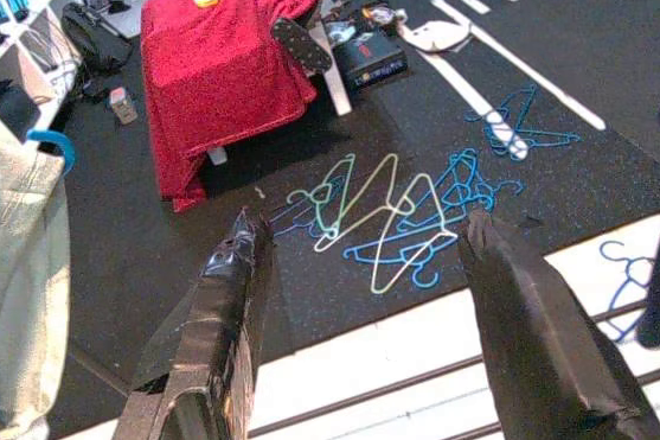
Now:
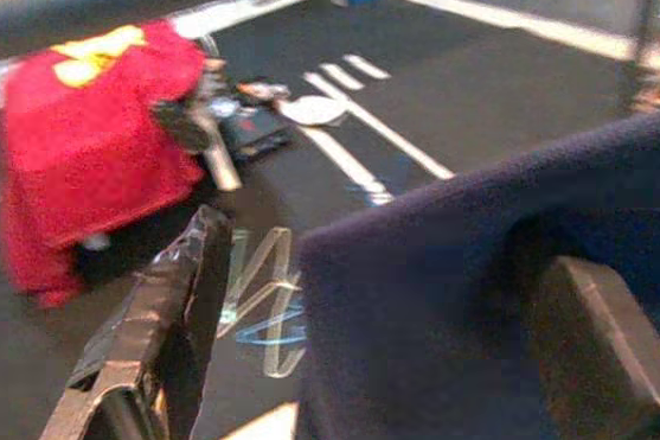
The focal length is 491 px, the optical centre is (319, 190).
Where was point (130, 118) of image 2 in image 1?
[251, 36]
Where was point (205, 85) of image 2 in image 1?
[324, 5]
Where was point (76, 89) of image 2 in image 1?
[204, 10]
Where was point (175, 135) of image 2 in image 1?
[293, 55]
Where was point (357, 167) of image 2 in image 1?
[475, 96]
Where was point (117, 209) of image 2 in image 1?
[238, 125]
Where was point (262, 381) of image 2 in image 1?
[362, 293]
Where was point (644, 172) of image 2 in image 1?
moved
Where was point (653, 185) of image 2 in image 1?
moved
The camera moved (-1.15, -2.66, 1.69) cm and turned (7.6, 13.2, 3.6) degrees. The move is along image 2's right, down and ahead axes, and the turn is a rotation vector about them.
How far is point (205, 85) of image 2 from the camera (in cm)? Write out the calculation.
Match in image 1: (324, 5)
Lens distortion: small
With the camera's turn undone = (324, 5) rotated by (-7.6, -13.2, -3.6) degrees = (202, 76)
Parallax in y = 76 − 85 = -9 px, too small to triangulate
Depth ≈ 123.3 cm
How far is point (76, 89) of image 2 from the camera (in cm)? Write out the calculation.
Match in image 1: (204, 10)
Lens distortion: small
With the camera's turn undone = (204, 10) rotated by (-7.6, -13.2, -3.6) degrees = (73, 80)
Parallax in y = 80 − 89 = -9 px, too small to triangulate
Depth ≈ 118.9 cm
